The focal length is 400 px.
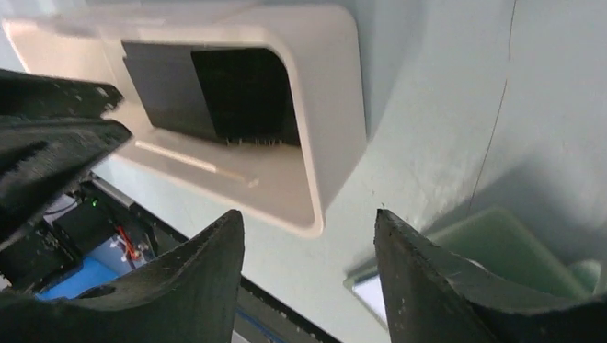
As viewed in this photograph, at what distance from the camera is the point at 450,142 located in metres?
0.187

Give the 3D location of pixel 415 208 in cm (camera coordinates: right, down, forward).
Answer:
(6.3, 2.1, 22.1)

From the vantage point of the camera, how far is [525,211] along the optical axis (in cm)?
18.1

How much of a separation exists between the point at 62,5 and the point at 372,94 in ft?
0.972

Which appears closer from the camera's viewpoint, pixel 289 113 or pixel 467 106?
pixel 467 106

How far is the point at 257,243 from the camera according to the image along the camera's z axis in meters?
0.355

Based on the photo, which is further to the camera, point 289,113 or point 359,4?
point 289,113

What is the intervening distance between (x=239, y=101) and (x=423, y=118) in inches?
3.89

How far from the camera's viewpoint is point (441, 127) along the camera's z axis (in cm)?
18.5

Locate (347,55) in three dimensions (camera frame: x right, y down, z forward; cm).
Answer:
(1.9, -5.1, 17.5)

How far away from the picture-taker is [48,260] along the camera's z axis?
46.9 centimetres

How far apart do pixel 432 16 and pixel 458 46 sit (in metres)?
0.016

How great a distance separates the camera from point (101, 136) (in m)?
0.185

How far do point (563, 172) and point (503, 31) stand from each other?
0.064 metres

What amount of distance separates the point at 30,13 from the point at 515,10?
1.412 ft

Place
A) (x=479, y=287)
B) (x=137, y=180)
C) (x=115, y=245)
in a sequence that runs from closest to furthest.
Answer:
(x=479, y=287)
(x=137, y=180)
(x=115, y=245)

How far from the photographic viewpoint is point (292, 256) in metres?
0.333

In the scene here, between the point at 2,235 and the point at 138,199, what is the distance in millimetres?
302

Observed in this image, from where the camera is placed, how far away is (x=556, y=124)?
15.3cm

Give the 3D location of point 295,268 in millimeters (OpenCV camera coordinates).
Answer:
(-7, 84, 341)

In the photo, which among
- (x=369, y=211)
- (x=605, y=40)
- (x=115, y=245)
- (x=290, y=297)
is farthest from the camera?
(x=115, y=245)

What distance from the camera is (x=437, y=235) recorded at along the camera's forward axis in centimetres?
21.5

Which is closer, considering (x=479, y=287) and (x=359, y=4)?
(x=479, y=287)
